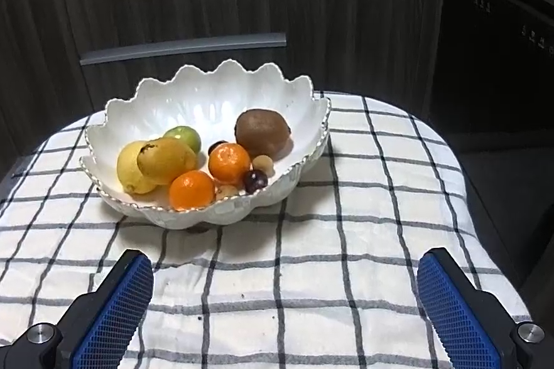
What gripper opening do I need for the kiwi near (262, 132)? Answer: The real-world width of the kiwi near (262, 132) is close to 2.5 inches.
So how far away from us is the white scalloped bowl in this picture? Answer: The white scalloped bowl sits 21.1 inches from the camera.
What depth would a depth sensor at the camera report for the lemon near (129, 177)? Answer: The lemon near (129, 177) sits 15.2 inches from the camera.
